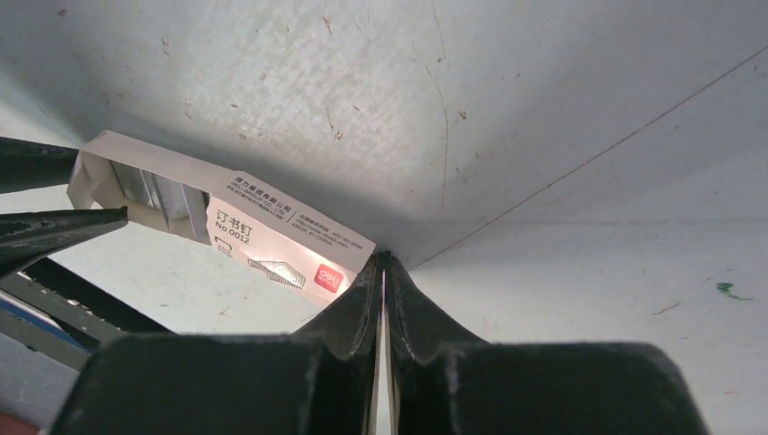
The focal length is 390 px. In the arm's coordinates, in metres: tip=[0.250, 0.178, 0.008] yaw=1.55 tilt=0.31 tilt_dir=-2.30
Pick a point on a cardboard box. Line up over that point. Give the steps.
Cardboard box: pixel (190, 198)
Spot straight below the gripper: (383, 260)
Offset right in the picture ≈ -0.065 m
Offset up in the picture ≈ 0.028 m
Picture right, in the arm's axes = (cos(yaw), sin(yaw)) = (cos(1.55), sin(1.55)) = (0.021, 1.000)
Picture up, in the arm's axes = (-sin(yaw), cos(yaw)) = (-1.000, 0.021)
Move = offset right × picture right + offset up × picture up = -0.065 × (0.021, 1.000) + 0.028 × (-1.000, 0.021) = (-0.029, -0.064) m
Goal = tip + move = (0.250, 0.178) + (-0.029, -0.064) = (0.221, 0.114) m
Distance to move = √((-0.029)² + (-0.064)²) = 0.070 m
Lined up before the move (within 0.02 m)? 0.070 ≥ 0.02, so no
